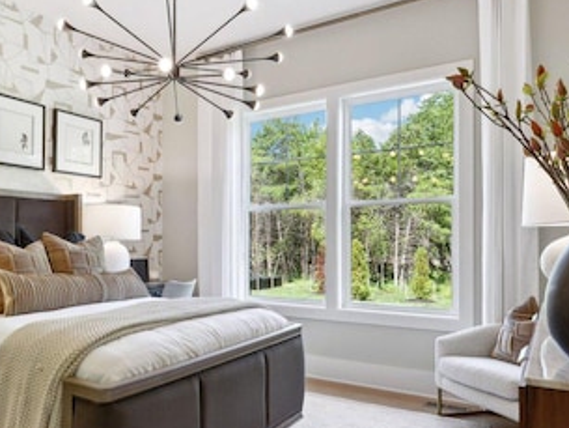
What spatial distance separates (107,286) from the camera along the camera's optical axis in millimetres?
2752

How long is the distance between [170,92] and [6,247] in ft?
9.80

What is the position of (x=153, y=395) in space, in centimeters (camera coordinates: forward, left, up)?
(168, 46, -65)

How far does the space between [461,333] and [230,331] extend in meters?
1.84

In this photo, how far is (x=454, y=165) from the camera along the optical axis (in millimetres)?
4142

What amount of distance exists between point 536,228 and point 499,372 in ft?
3.74

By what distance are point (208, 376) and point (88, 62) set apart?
3.34 m

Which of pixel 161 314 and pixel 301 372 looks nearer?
pixel 161 314

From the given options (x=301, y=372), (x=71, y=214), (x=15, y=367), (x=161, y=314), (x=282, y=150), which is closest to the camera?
(x=15, y=367)

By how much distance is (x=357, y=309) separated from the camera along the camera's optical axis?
4294mm

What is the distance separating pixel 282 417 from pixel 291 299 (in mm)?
1947

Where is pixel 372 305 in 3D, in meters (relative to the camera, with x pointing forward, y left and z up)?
(4.30, -0.67, -0.76)

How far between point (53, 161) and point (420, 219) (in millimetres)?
2965

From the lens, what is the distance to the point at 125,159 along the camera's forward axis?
460cm

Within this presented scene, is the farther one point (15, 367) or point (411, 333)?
point (411, 333)

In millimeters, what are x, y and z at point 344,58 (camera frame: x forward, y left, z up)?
(4428, -429, 1255)

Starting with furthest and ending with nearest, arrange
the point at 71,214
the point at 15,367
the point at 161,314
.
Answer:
the point at 71,214, the point at 161,314, the point at 15,367

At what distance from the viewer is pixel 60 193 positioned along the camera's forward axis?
151 inches

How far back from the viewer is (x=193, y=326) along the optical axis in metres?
2.12

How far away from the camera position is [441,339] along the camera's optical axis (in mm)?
3490

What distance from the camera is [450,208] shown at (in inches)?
164

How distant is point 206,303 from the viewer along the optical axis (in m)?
2.62

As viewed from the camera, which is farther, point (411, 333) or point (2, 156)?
point (411, 333)
